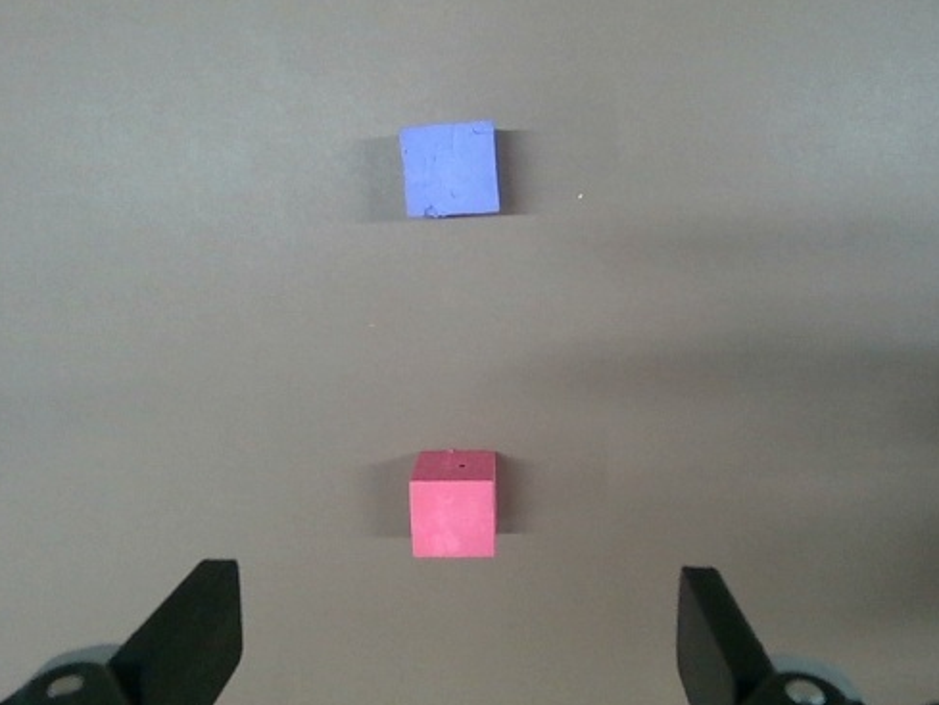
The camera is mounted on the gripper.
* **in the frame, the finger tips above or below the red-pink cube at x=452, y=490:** below
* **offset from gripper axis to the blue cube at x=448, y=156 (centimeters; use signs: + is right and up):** -2.9, 14.5
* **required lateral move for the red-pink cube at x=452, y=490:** left
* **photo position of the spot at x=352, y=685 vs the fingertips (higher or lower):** lower
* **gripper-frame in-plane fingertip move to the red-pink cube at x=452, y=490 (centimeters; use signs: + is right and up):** -3.0, -8.6
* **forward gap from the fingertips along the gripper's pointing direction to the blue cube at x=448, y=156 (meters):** 0.335
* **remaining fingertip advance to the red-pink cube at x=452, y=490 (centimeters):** 36.0
